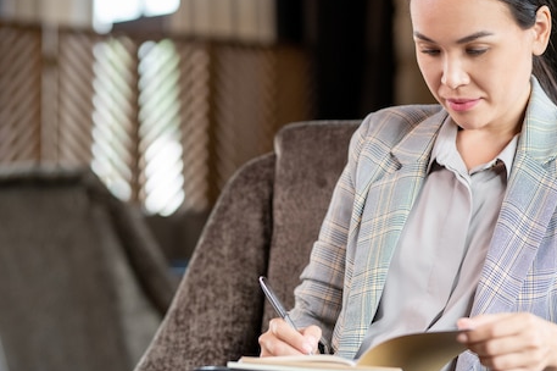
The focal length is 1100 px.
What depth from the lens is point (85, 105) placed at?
6.03 meters

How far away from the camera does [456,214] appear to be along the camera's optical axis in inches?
50.0

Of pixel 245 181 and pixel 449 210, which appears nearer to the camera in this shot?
pixel 449 210

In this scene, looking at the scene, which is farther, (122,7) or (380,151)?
(122,7)

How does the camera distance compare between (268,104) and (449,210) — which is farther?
(268,104)

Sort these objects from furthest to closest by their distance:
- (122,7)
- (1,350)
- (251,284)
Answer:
(122,7) > (1,350) > (251,284)

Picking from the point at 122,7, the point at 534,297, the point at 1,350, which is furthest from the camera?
the point at 122,7

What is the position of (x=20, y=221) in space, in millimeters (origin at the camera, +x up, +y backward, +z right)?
(-81, -2509, -584)

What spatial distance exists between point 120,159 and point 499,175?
16.1ft

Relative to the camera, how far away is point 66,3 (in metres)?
6.62

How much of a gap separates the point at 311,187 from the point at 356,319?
36cm

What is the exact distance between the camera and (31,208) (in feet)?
8.28

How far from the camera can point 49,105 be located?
592cm

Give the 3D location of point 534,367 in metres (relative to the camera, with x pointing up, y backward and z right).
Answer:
(-0.17, -1.00, 0.23)

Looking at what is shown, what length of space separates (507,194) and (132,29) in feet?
17.9

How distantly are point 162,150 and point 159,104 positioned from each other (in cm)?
26

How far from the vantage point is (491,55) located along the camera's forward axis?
47.6 inches

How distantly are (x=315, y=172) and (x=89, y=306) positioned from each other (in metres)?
1.09

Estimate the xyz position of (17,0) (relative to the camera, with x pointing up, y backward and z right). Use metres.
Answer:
(1.10, -6.60, -1.56)

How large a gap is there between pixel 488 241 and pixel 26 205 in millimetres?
1504

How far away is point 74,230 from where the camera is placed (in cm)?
253

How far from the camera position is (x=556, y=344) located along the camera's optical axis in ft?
3.37

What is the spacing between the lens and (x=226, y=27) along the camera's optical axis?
6525 millimetres
